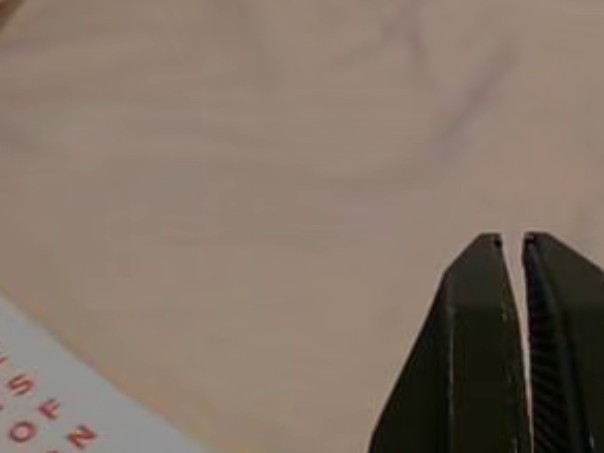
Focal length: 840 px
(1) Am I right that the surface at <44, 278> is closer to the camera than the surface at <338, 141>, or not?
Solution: yes
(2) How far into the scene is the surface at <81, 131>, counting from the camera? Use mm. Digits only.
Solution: 381
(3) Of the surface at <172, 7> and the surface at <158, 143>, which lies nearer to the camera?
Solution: surface at <158, 143>
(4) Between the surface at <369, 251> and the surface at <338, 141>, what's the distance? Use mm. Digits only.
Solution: 70
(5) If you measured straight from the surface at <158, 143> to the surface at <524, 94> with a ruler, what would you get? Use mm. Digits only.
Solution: 170
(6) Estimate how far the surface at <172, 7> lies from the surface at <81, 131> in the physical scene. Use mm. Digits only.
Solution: 111
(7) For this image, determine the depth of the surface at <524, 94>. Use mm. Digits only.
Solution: 390
